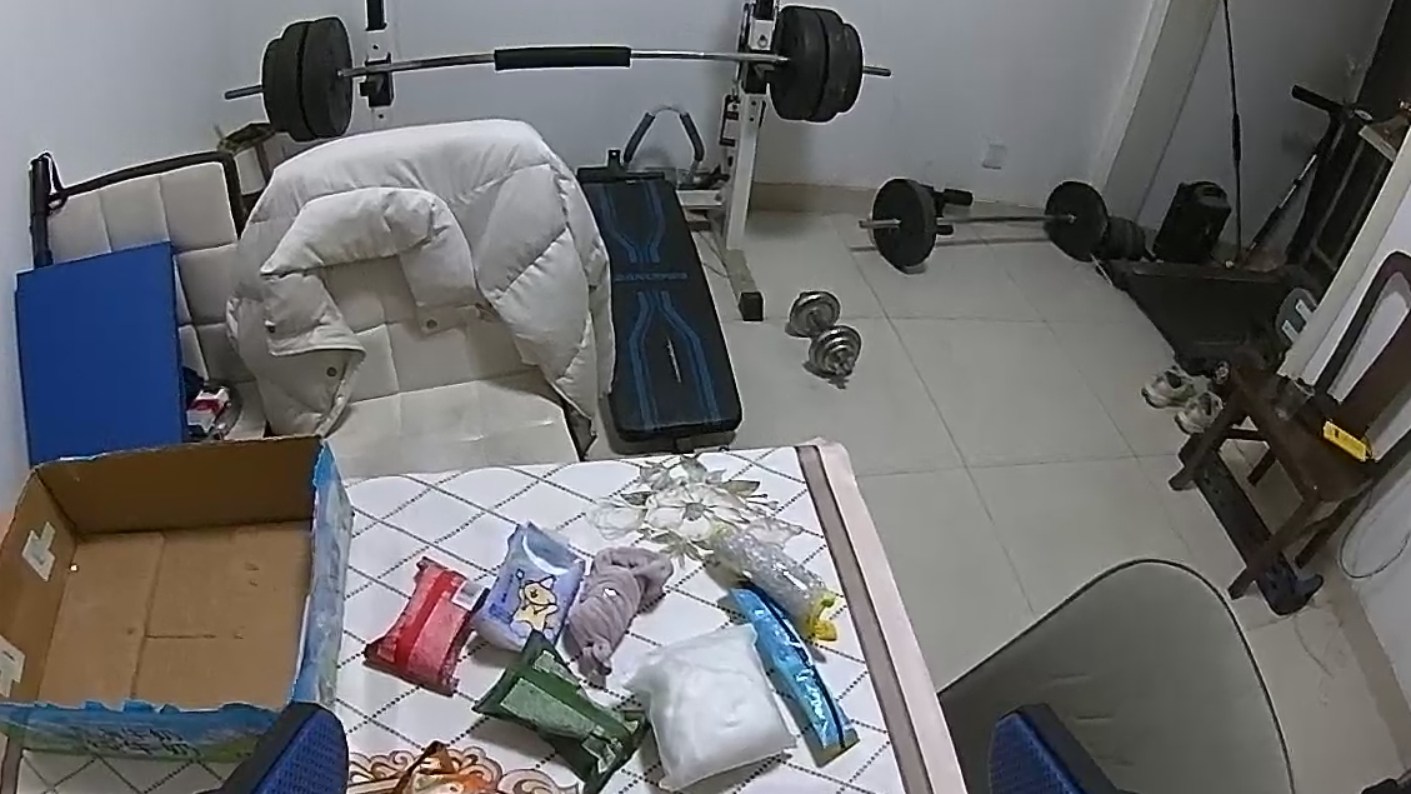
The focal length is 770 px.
1. To move the puffy white coat located at (489,228) onto the spot where the cardboard box located at (163,595) is, which way and how far in camera left/right, up/down and forward/back? In inches, please.
8.3 to the left / 18.6 down / 17.5 back
2. Is the white pouch located at (711,708) less wide than 1.8 in?
no
3. If the puffy white coat located at (489,228) stays put, which way does the white pouch located at (711,708) go to reach it, right or left?
left
4. would the puffy white coat located at (489,228) travel farther from the camera or closer to it on its way to the white pouch located at (711,708)?
closer
5. If the robot picked up the puffy white coat located at (489,228), which way would it have to carry it in the image to reach the white pouch located at (711,708), down or up?
down
